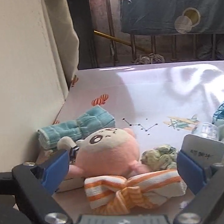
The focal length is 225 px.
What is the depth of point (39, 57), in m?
0.438
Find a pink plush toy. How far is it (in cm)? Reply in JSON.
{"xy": [108, 151], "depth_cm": 29.3}
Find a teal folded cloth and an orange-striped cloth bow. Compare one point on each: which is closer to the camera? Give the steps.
Teal folded cloth: pixel (75, 127), depth ≈ 41.8 cm
Orange-striped cloth bow: pixel (136, 188), depth ≈ 25.6 cm
Comparison: 25.6 < 41.8
Answer: orange-striped cloth bow
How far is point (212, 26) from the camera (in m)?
1.385
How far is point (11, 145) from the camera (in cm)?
34.0
